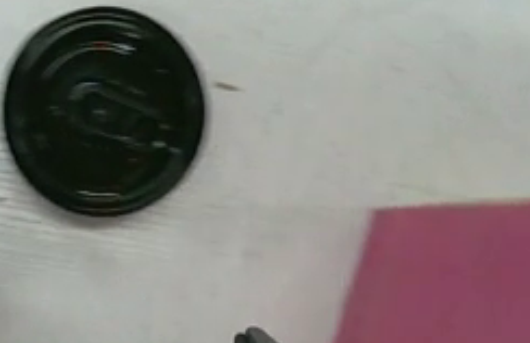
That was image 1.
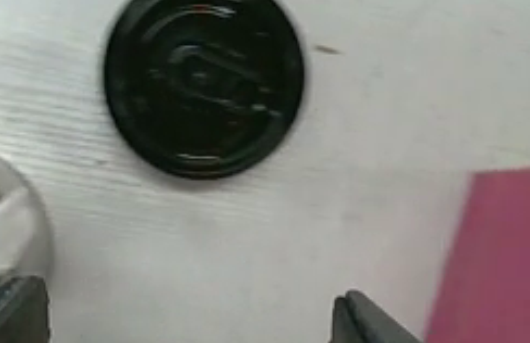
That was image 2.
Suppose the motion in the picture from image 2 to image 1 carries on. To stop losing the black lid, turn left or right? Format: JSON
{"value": "left"}
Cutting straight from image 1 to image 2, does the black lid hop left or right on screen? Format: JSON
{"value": "right"}
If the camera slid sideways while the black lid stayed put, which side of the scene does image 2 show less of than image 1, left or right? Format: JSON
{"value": "right"}
